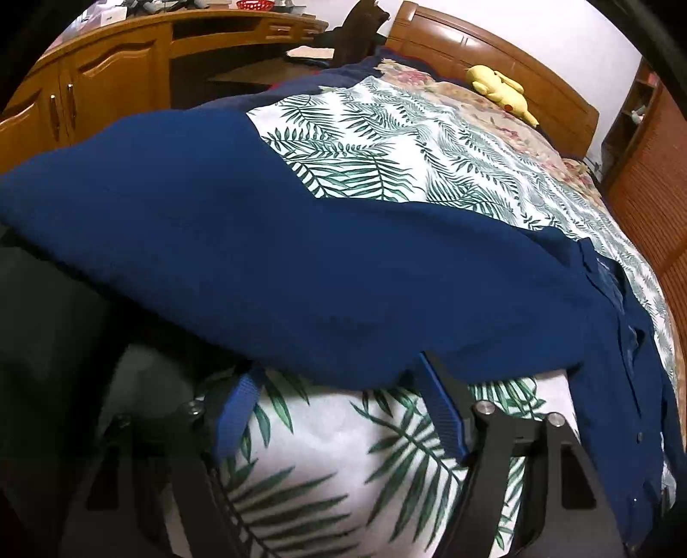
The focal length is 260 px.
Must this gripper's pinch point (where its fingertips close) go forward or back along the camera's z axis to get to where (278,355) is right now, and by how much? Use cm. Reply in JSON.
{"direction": "back", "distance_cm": 3.4}

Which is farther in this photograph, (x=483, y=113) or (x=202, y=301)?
(x=483, y=113)

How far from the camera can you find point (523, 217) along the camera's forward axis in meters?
0.290

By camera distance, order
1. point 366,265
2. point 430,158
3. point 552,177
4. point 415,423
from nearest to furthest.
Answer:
point 415,423
point 366,265
point 430,158
point 552,177

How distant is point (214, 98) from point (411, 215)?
1.058m

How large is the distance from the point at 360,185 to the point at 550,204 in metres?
0.441

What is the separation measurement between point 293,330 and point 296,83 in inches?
22.50

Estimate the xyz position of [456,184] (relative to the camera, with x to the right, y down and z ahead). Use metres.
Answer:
(0.130, -0.115, 0.265)

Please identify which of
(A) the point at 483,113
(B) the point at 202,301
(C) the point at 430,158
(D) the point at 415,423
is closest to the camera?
(B) the point at 202,301

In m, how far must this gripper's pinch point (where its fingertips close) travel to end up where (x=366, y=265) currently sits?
0.050

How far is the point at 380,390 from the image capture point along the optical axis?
0.126 meters

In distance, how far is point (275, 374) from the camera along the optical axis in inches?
4.44

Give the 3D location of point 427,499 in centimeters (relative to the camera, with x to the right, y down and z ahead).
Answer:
(4.3, 10.6, 9.3)

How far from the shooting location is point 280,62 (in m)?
0.890

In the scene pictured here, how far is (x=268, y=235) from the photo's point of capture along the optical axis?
107 millimetres

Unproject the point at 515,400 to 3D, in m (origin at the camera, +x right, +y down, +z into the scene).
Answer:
(0.111, 0.074, 0.130)

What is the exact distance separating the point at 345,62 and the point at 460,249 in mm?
1024

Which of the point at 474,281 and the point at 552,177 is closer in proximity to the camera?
the point at 474,281

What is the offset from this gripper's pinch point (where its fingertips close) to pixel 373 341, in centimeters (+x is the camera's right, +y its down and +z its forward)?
(1.5, -0.8, -0.7)

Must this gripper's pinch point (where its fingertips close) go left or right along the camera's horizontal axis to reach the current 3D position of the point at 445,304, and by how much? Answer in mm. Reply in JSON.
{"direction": "right", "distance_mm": 60}

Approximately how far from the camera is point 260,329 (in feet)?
0.295

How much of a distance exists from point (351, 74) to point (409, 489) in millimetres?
919

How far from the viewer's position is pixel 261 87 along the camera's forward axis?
691 millimetres

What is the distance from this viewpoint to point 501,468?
0.150 ft

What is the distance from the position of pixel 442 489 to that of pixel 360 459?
5.0cm

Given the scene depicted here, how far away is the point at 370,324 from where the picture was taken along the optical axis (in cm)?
12.6

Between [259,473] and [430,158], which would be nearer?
[259,473]
